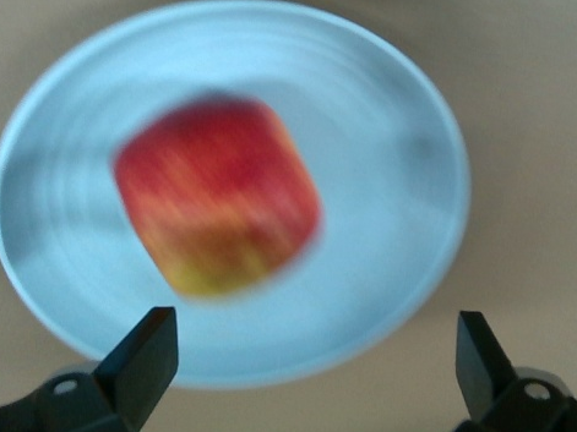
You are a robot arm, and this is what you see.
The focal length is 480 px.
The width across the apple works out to 7.6 centimeters.
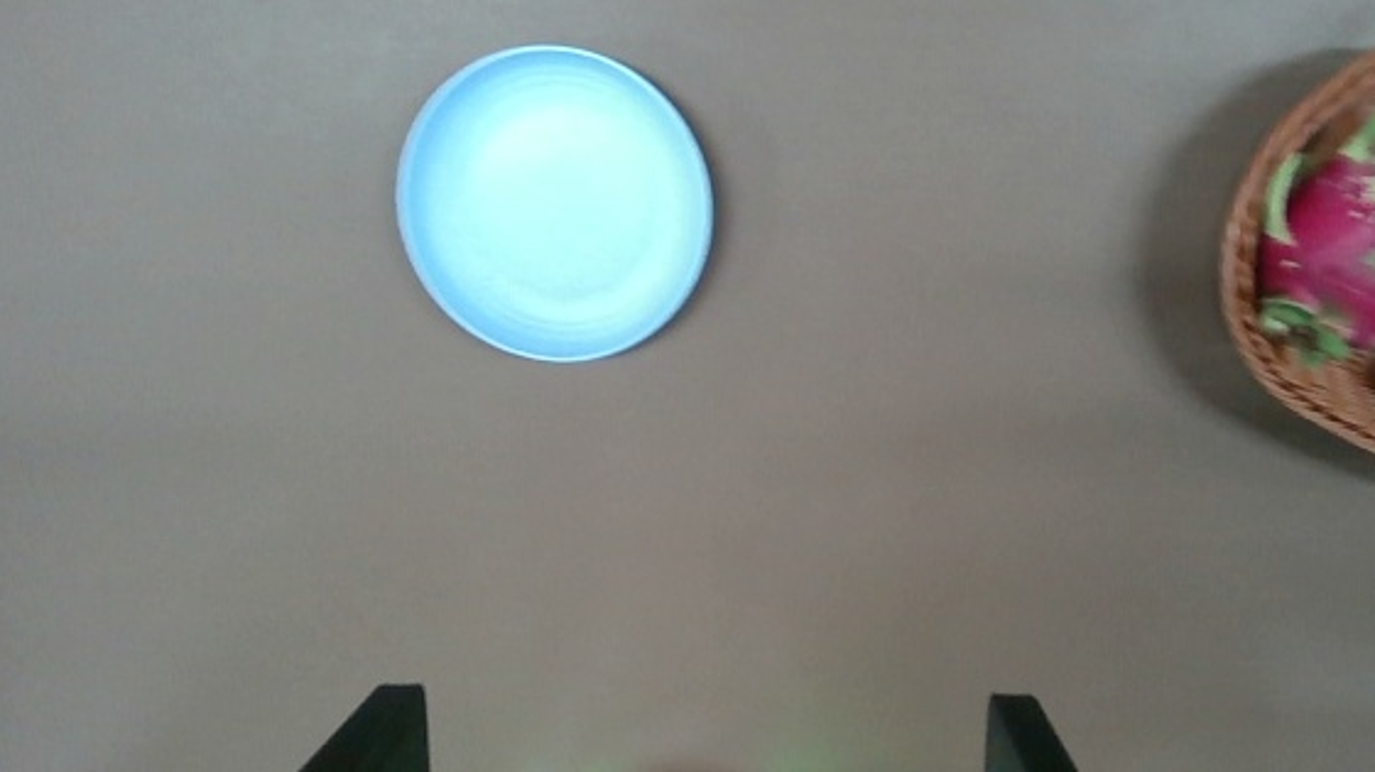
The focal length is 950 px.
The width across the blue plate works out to 20.1 centimeters.
